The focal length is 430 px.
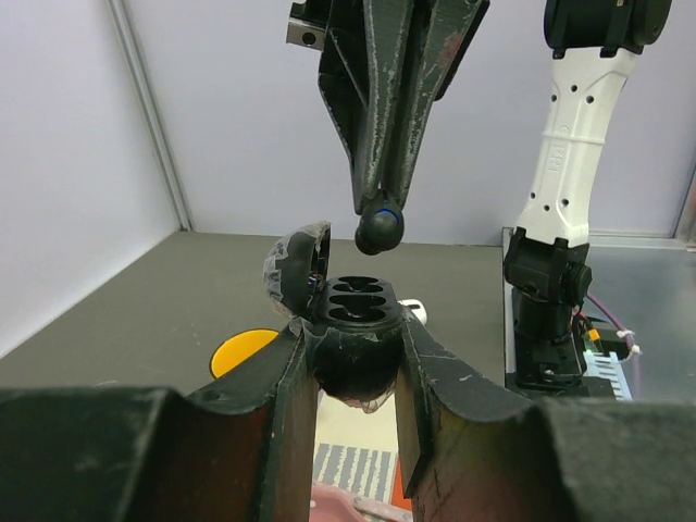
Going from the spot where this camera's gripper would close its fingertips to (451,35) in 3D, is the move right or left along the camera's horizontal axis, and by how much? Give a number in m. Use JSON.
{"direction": "right", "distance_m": 0.032}

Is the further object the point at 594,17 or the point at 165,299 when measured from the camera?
the point at 165,299

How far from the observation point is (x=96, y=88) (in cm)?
77.6

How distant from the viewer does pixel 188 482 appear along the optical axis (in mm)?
42

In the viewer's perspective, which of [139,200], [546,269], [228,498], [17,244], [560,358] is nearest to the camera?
[228,498]

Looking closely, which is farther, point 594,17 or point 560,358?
point 560,358

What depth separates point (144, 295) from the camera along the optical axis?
743 mm

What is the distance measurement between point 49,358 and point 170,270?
255 mm

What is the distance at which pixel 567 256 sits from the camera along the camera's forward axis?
0.445 m

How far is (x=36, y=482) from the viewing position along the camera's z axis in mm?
30

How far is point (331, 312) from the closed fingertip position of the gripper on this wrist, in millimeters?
42

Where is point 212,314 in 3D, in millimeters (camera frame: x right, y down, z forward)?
(-223, 84, 672)

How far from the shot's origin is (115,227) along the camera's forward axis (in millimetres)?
843

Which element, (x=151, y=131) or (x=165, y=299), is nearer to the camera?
(x=165, y=299)

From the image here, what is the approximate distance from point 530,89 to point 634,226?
318mm

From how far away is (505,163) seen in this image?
758 millimetres

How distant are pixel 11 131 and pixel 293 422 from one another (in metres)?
0.796

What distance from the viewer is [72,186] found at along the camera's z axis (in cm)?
74.7

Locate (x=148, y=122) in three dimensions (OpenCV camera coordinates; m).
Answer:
(-0.435, -0.296, 0.894)

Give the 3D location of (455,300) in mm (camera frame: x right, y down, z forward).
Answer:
(154, 59, 646)

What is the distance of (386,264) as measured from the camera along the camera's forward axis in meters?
0.758

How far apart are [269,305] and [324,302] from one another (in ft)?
1.921

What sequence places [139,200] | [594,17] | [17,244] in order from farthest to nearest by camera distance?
[139,200]
[17,244]
[594,17]

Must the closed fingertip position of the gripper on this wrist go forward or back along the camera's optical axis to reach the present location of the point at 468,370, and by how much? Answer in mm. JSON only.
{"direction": "back", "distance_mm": 60}

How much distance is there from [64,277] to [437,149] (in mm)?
706

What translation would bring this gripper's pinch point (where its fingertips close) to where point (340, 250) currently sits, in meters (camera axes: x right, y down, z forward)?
(-0.025, -0.040, 0.671)

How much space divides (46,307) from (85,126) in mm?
328
